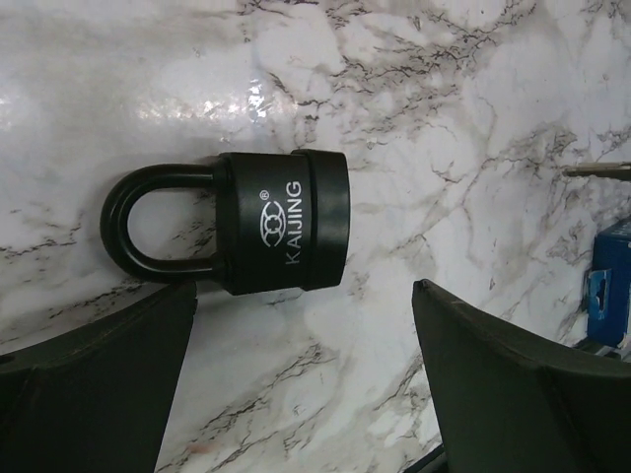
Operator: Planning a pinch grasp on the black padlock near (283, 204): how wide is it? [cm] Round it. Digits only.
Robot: 5
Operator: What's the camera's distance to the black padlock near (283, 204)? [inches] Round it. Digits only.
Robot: 6
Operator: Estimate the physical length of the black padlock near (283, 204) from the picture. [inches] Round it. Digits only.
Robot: 3
